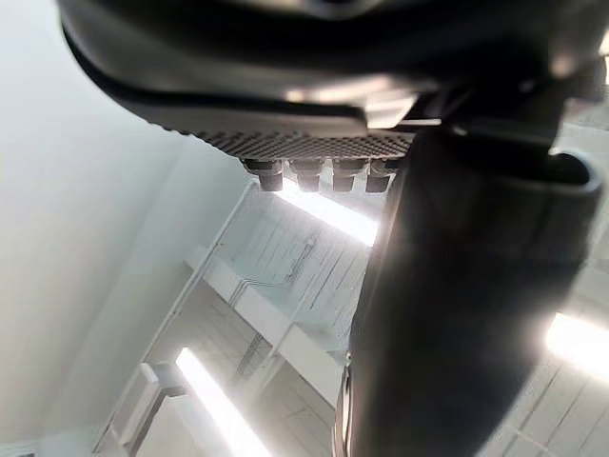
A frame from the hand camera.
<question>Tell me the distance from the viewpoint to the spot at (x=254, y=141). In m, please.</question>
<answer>0.066m.</answer>
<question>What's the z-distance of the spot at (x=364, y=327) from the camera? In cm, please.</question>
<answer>6.6cm.</answer>
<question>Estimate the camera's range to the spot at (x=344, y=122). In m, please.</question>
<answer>0.053m.</answer>
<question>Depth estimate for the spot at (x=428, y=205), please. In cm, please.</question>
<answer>5.2cm.</answer>
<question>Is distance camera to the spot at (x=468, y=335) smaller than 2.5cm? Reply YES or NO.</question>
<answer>NO.</answer>
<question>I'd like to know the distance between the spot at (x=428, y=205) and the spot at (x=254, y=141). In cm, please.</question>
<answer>4.2cm.</answer>
